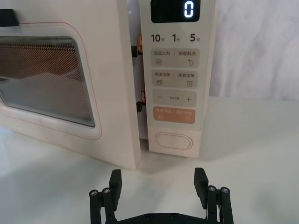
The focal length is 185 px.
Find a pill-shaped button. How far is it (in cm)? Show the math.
Pixel: (174, 141)
Edge pixels: (155, 139), (192, 143)
Apparent size = √((192 - 155)² + (143 - 139)²) = 37 px
Physical size ≈ 5.6 cm
Distance from the camera = focal length × physical size / apparent size = 185 × 5.6 / 37 = 28.0 cm
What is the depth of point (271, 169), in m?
0.275
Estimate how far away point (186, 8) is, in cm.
19.1
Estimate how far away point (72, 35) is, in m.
0.193
